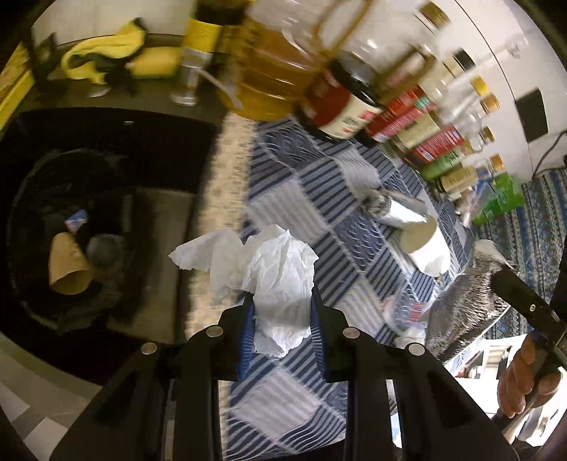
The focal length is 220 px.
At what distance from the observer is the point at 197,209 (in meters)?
0.195

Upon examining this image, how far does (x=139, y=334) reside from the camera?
182mm

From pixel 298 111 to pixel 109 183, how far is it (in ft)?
0.910

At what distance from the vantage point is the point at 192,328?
0.165 meters

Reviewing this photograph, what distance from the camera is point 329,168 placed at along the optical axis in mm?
279

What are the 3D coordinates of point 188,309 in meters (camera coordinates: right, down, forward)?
(-0.083, 0.063, 0.169)

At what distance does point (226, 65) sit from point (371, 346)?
0.941 feet

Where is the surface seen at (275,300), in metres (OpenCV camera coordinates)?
(-0.004, 0.029, 0.098)

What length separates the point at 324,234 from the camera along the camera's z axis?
252 mm

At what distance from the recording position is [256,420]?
16.0 cm

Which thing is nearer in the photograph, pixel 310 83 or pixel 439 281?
pixel 310 83

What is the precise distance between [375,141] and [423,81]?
141 millimetres

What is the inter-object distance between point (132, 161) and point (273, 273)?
263 mm

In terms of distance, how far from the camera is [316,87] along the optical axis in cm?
23.0

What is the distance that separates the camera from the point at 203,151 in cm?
22.8

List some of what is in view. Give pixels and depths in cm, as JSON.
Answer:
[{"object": "crumpled tissue", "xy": [273, 277], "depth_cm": 10.0}]

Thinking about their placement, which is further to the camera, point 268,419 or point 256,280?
point 268,419

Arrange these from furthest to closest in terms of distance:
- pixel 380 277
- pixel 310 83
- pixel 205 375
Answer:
1. pixel 380 277
2. pixel 310 83
3. pixel 205 375
